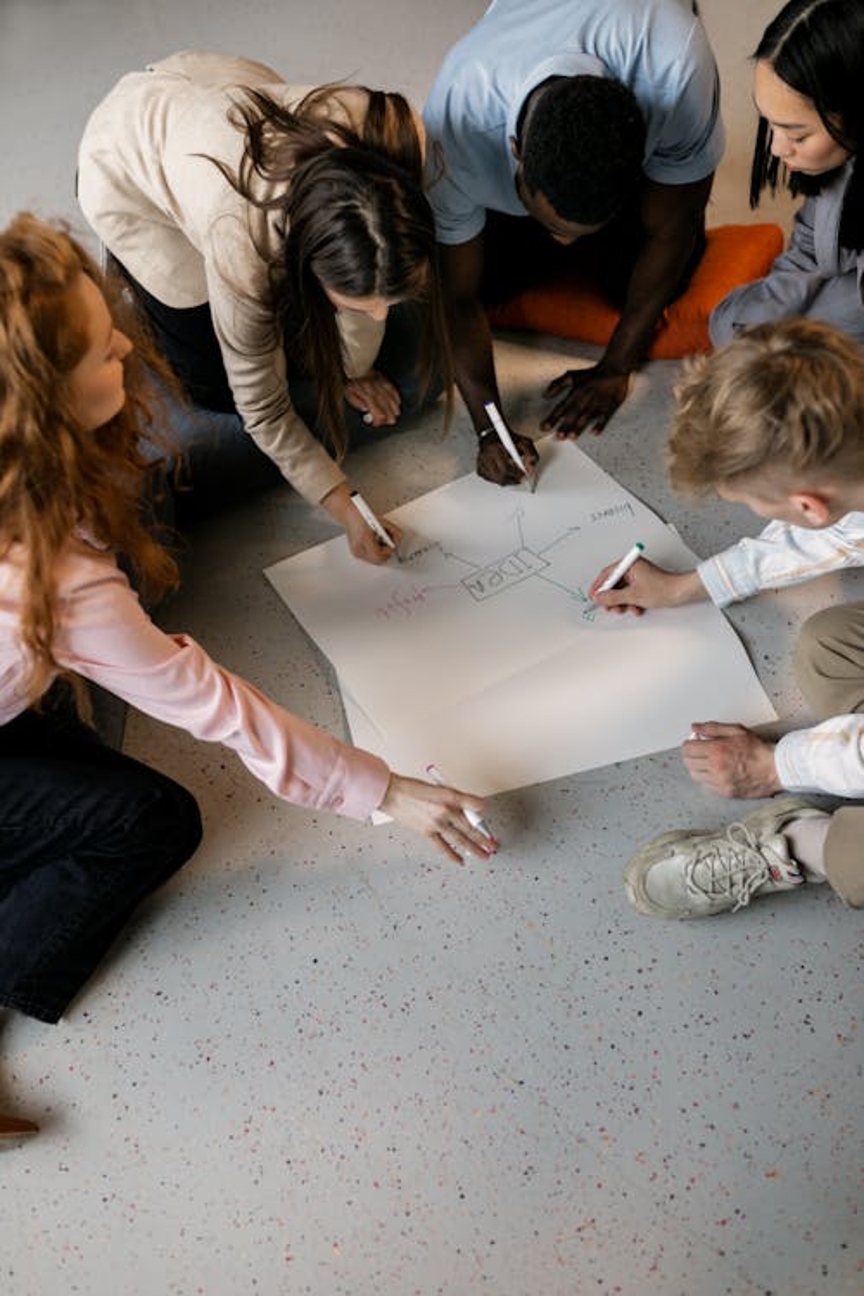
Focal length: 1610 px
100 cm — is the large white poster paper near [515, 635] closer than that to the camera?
No
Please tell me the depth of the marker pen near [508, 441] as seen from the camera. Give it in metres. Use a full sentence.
The camera sees the marker pen near [508, 441] at a depth of 2.444 m.
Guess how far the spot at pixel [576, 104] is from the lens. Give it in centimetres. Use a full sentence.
The distance from the camera to the spot at pixel [576, 104] is 200.9 cm.
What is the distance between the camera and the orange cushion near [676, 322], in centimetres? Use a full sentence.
Looking through the camera, the orange cushion near [676, 322] is about 263.6 cm away.
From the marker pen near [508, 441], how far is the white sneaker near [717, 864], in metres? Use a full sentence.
The vector from the marker pen near [508, 441] to the white sneaker near [717, 864] has a length of 0.742 m.
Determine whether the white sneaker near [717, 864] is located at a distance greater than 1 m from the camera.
Yes
